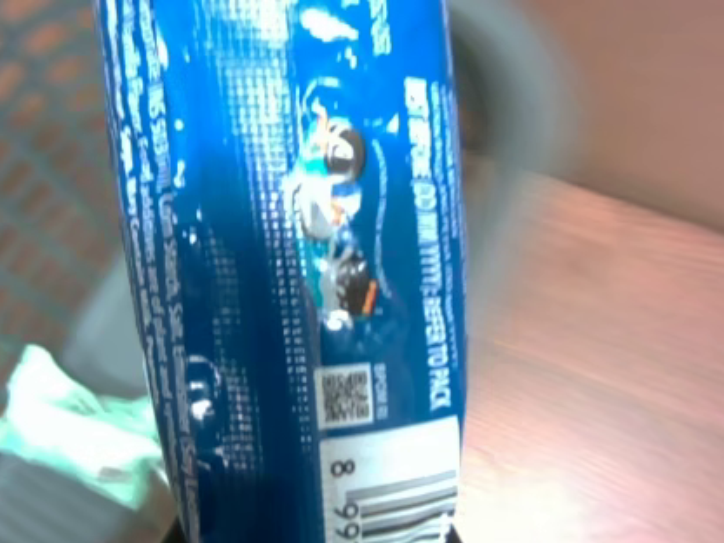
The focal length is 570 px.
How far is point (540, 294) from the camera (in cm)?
47.2
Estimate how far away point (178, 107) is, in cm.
6.6
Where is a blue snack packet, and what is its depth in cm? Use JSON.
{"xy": [282, 101], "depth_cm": 6.3}
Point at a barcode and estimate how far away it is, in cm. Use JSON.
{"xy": [343, 382], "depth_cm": 6.4}
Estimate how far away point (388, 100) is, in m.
0.065
